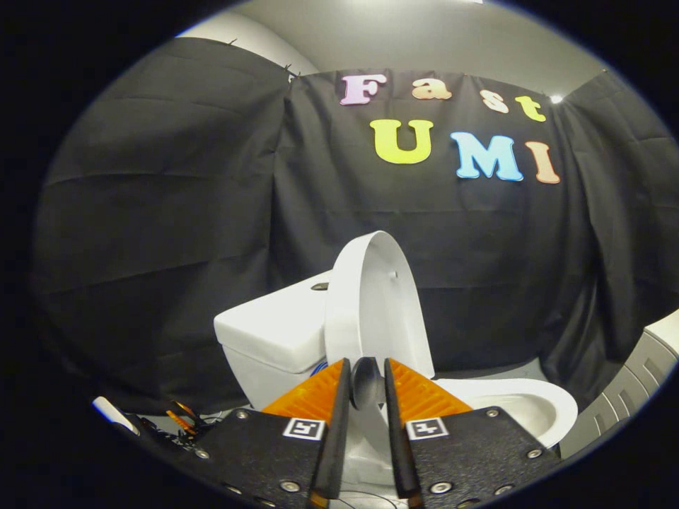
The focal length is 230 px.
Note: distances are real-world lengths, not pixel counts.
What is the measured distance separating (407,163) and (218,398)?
157.8cm

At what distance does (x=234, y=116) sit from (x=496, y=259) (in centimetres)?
151.9

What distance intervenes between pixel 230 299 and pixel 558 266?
1637 millimetres

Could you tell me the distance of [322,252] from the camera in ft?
3.603

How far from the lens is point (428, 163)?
100.8 cm

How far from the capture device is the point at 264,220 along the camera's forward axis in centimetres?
108.5

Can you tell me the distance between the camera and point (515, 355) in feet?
2.882

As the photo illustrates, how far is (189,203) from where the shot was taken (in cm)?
78.0

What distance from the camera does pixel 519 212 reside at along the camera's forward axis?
0.881 metres

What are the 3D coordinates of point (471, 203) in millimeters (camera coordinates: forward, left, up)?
(953, -618, 291)

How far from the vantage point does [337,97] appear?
1122 millimetres

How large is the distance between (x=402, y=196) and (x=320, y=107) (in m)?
0.814

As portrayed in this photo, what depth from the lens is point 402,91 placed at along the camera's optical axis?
3.464ft

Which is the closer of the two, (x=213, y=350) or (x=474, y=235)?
(x=213, y=350)

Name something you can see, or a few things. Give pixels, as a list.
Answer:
- tank (275, 333)
- small dark round knob (367, 382)

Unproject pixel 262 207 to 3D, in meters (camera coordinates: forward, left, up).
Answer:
(1.078, 0.381, 0.264)

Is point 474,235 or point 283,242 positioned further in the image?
point 283,242
